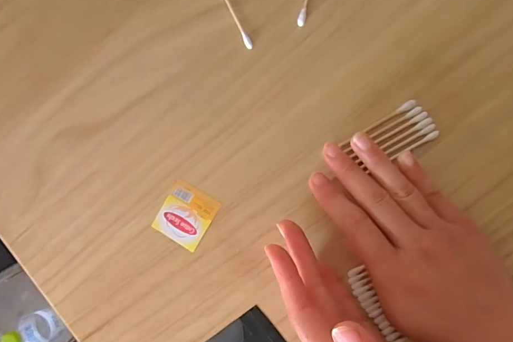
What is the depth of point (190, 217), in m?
0.295
